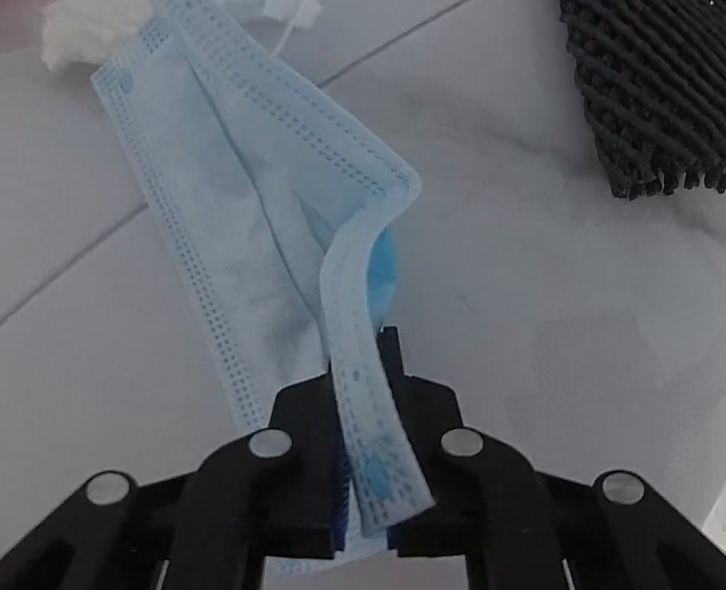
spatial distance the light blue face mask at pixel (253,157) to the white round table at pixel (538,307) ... 10.1 cm
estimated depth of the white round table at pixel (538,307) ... 16.1 cm
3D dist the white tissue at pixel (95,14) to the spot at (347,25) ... 9.3 cm
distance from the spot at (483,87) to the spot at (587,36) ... 4.5 cm
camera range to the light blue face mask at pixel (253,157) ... 14.4 cm
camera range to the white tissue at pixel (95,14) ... 14.1 cm
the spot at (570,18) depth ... 15.8 cm
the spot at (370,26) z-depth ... 17.2 cm
